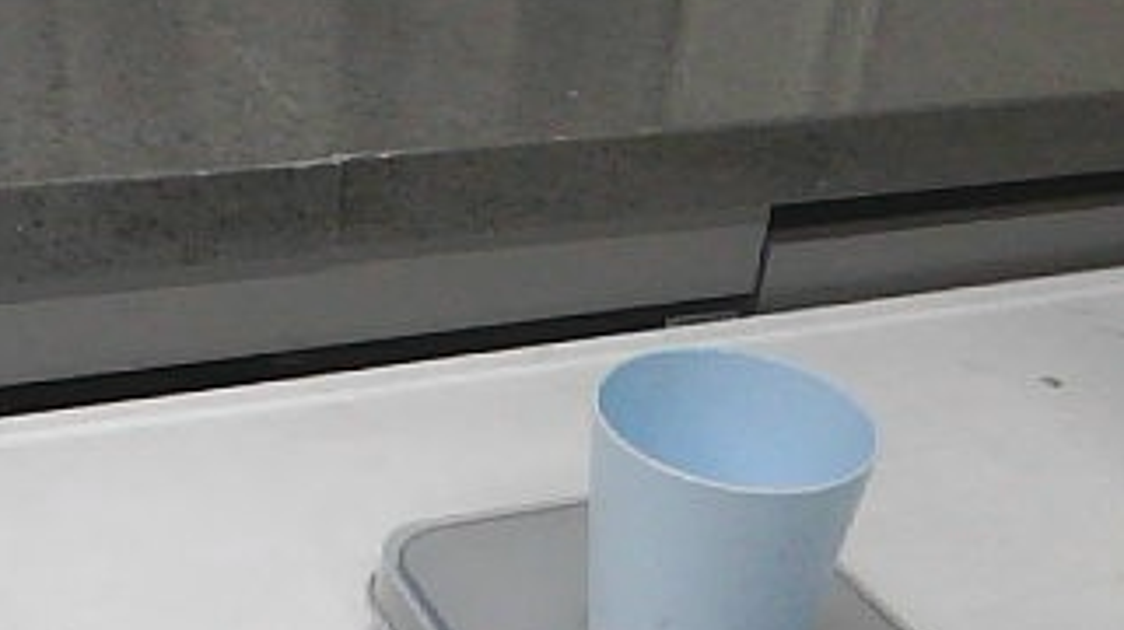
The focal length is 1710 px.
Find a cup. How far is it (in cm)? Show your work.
Position in the image: (726, 453)
Opposite edges: (590, 515), (839, 551)
Apparent size = √((839 − 590)² + (551 − 515)²) = 252 px
Physical size ≈ 6.6 cm
Distance = focal length × physical size ÷ apparent size = 1710 × 6.6 ÷ 252 = 44.8 cm
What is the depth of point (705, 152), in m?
0.715
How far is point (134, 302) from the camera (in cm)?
65.4
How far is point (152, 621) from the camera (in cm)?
55.4
